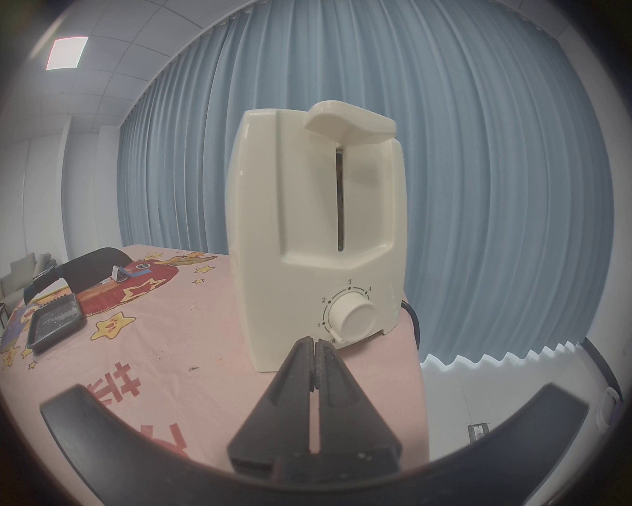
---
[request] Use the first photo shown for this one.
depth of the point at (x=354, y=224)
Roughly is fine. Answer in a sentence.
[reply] From where the picture was taken, the point at (x=354, y=224) is about 105 millimetres away.
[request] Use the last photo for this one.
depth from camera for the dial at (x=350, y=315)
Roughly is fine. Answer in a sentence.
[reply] The camera sees the dial at (x=350, y=315) at a depth of 94 millimetres.
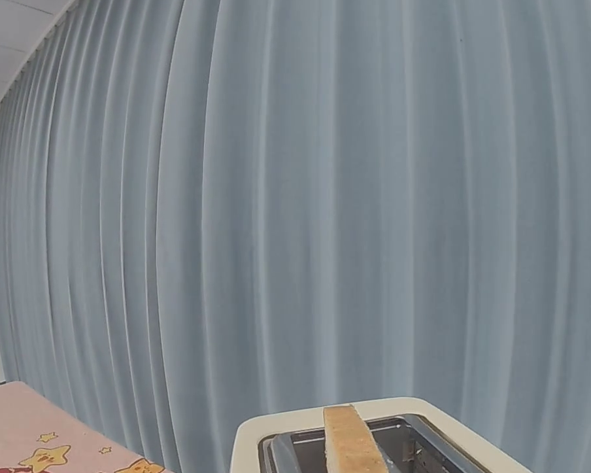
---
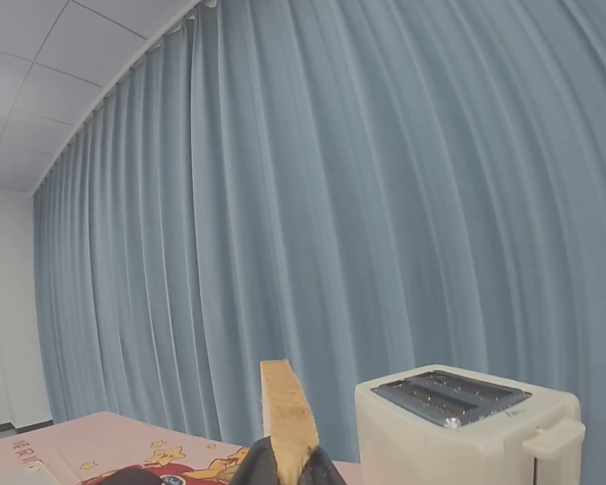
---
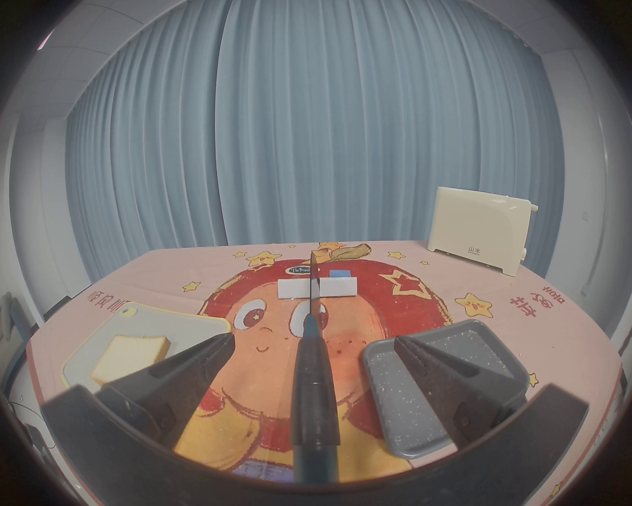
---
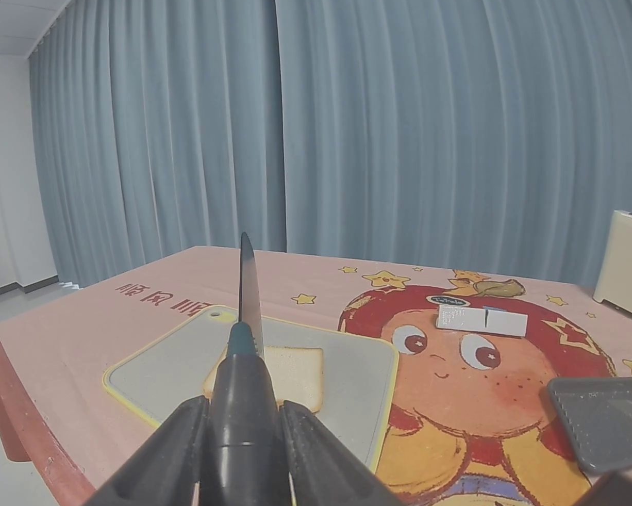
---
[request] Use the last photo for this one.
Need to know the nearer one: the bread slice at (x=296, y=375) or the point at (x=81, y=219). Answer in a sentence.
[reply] From the camera's viewpoint, the closer of the bread slice at (x=296, y=375) and the point at (x=81, y=219) is the bread slice at (x=296, y=375).
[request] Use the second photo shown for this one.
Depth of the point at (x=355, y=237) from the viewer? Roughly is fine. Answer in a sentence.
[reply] The distance between the lens and the point at (x=355, y=237) is 762 millimetres.
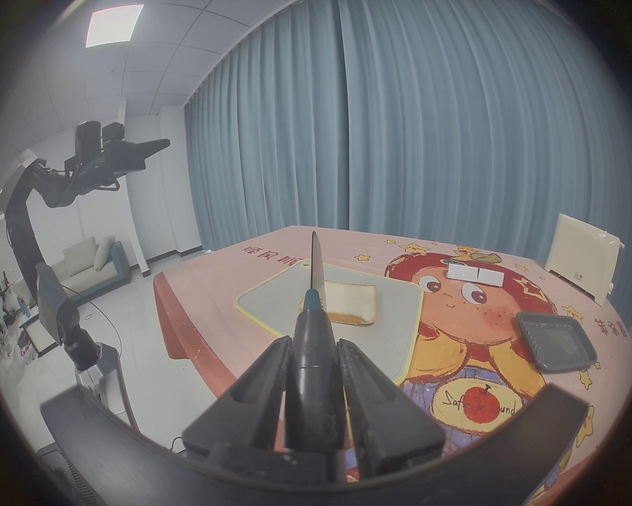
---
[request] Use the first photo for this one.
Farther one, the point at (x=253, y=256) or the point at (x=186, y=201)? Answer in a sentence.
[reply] In terms of distance to the camera, between the point at (x=253, y=256) and the point at (x=186, y=201) the larger belongs to the point at (x=186, y=201).
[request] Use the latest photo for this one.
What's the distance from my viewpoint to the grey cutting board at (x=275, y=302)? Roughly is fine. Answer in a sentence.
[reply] The camera is separated from the grey cutting board at (x=275, y=302) by 248 millimetres.
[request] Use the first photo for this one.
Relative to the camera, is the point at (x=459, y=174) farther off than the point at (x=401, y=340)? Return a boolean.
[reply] True
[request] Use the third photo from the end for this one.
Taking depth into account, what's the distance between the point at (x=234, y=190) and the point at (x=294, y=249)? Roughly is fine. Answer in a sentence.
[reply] Measured point to point, the point at (x=234, y=190) and the point at (x=294, y=249) are 689 millimetres apart.
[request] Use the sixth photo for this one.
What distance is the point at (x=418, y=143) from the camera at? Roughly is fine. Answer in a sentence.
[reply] The point at (x=418, y=143) appears at a camera distance of 737 millimetres.
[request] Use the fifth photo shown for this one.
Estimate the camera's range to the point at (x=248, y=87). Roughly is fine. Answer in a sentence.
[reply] The camera sees the point at (x=248, y=87) at a depth of 1025 millimetres.
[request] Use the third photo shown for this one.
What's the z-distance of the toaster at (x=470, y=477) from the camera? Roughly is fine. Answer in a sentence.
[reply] The toaster at (x=470, y=477) sits 141 millimetres from the camera.
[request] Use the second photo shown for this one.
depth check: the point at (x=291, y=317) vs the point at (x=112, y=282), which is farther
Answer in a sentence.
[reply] Comparing how far the point at (x=291, y=317) and the point at (x=112, y=282) are from the camera, the farther is the point at (x=112, y=282).
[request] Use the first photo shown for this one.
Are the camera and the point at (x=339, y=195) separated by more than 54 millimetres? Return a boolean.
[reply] True
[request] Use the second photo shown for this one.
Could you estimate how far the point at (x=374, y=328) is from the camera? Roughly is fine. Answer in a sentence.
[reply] From where the picture was taken, the point at (x=374, y=328) is about 723 millimetres away.
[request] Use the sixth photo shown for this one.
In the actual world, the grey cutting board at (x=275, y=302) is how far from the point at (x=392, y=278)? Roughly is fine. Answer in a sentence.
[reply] The grey cutting board at (x=275, y=302) and the point at (x=392, y=278) sit about 206 millimetres from each other.
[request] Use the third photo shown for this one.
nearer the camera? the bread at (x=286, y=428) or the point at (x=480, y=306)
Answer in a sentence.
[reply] Looking at the bread at (x=286, y=428) and the point at (x=480, y=306), what sits nearer the lens is the bread at (x=286, y=428).
